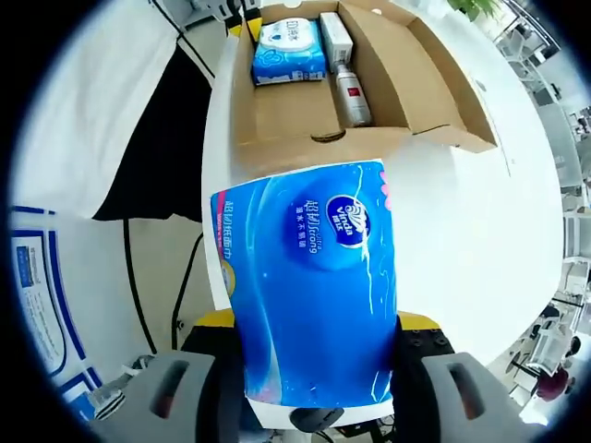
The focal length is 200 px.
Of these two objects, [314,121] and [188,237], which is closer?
[314,121]

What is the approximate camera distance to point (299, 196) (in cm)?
8.3

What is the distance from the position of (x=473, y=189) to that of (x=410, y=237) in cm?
15.9

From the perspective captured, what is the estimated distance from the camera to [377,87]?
167 millimetres

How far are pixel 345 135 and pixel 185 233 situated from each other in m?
1.214

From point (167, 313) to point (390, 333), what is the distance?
1.522m

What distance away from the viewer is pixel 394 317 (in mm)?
79

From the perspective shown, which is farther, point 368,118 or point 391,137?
point 368,118

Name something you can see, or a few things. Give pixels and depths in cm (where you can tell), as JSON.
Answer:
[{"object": "slim white carton", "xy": [334, 41]}, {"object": "white table", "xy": [471, 240], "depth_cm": 23.3}, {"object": "blue tissue pack", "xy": [309, 281], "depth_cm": 8.0}, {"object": "shoe box", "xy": [369, 92], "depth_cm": 18.9}, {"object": "small bottle", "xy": [351, 90], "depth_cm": 20.0}]

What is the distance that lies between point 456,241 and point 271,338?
284 mm

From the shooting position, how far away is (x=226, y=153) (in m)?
0.229

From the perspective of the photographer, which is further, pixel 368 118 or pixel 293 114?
pixel 293 114

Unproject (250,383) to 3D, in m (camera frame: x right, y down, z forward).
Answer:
(-0.032, 0.083, 0.074)

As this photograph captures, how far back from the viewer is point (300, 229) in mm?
82

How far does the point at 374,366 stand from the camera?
7.5cm

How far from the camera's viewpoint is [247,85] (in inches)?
7.31

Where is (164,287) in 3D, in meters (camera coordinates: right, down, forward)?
(-1.009, 0.424, 1.012)

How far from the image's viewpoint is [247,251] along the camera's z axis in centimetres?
8.3
